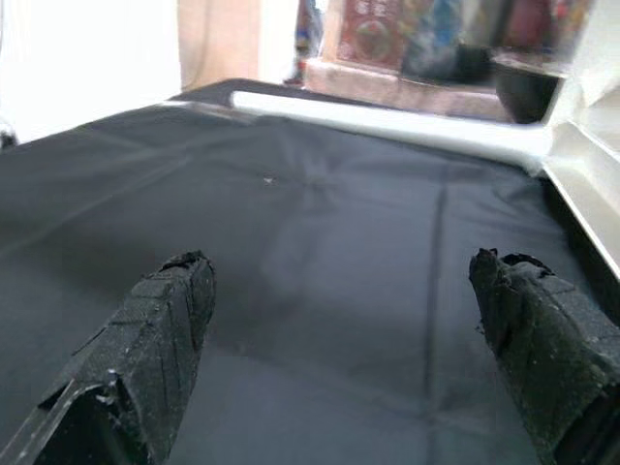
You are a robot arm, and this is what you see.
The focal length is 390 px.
**Question:** Depth to the spot at pixel (545, 158), please.
**Answer:** It's about 416 millimetres away.

**Question:** Depth to the spot at pixel (141, 180), please.
**Answer:** It's about 318 millimetres away.

**Question:** Depth to the spot at pixel (403, 371), please.
**Answer:** It's about 183 millimetres away.

**Question:** Depth to the spot at pixel (535, 241), please.
**Answer:** It's about 303 millimetres away.

**Question:** Depth to the spot at pixel (299, 128), please.
**Answer:** It's about 474 millimetres away.

**Question:** Depth to the spot at pixel (449, 357), please.
**Answer:** It's about 193 millimetres away.

**Question:** I need the actual distance from the spot at pixel (141, 180) to the spot at pixel (230, 360), not the on-screen one.
**Answer:** 199 millimetres or so.

**Question:** how far between the spot at pixel (535, 241) and the spot at pixel (449, 357)
**Answer:** Best guess: 163 millimetres.

